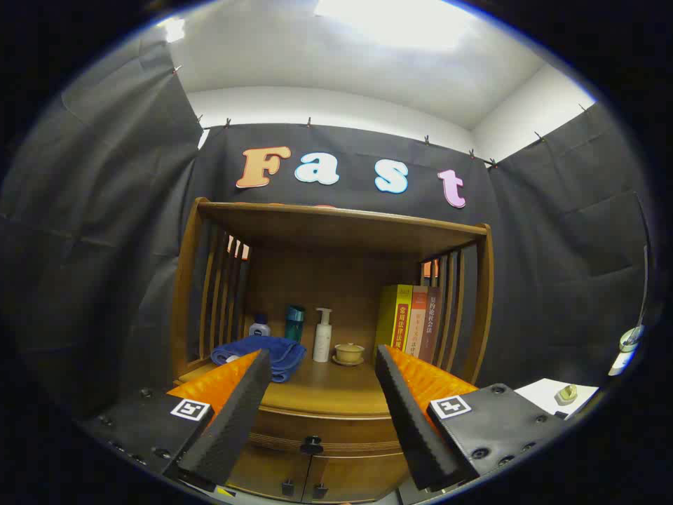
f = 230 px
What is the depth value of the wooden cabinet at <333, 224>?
Roughly 49.0 cm.
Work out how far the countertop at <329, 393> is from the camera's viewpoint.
41.7 cm or so.
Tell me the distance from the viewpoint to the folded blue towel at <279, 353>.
Around 49.8 cm.
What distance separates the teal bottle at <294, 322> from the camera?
About 68.7 cm.
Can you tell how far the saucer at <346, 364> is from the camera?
Close to 62.4 cm.
